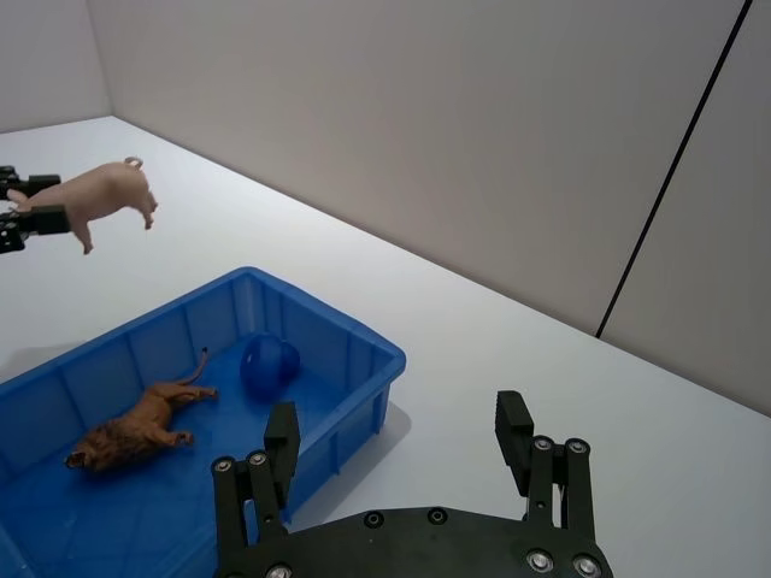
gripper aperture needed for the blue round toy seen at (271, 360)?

approximately 44 millimeters

